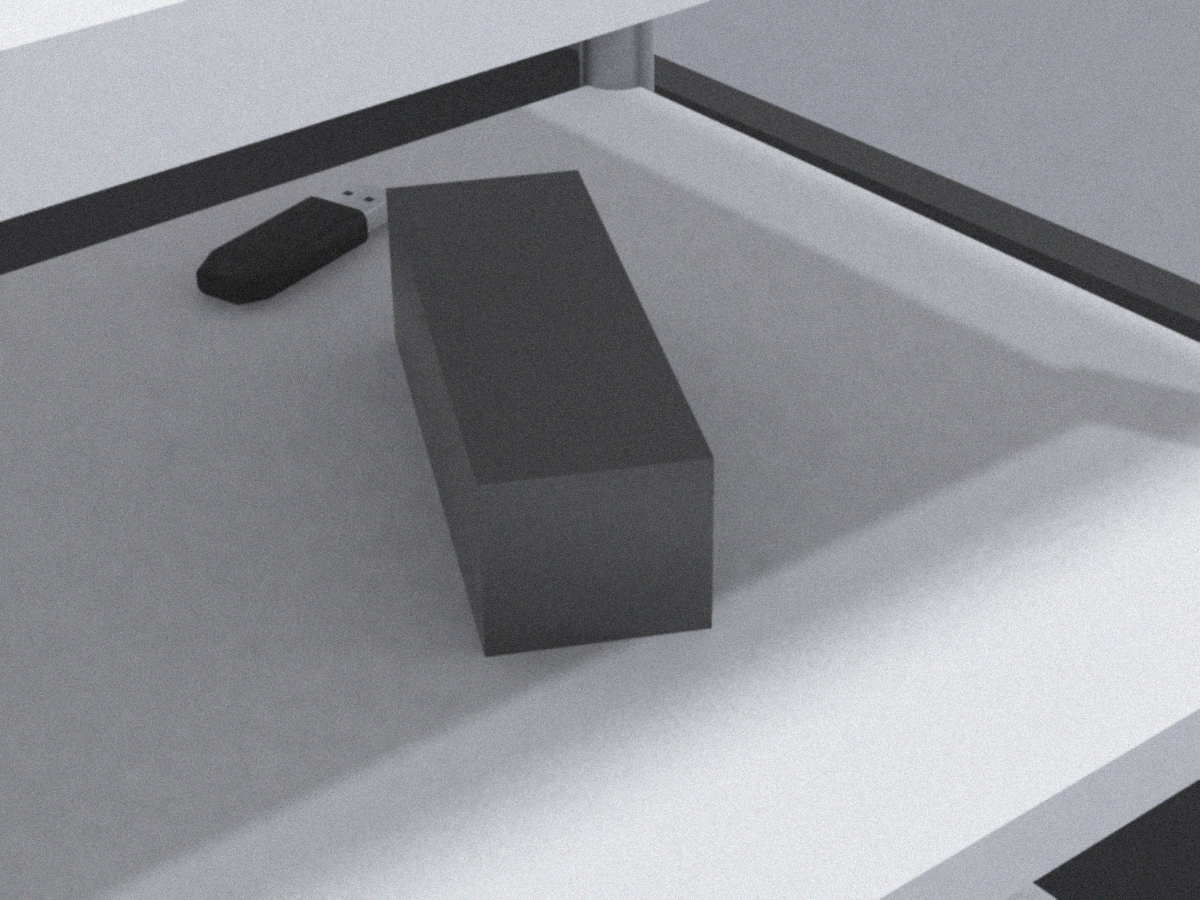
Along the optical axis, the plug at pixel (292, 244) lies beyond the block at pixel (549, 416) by 4.0 inches.
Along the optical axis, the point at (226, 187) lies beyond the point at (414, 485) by 31.8 inches.
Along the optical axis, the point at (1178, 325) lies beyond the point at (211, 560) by 15.0 inches.
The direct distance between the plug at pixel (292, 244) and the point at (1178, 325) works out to 15.1 inches.
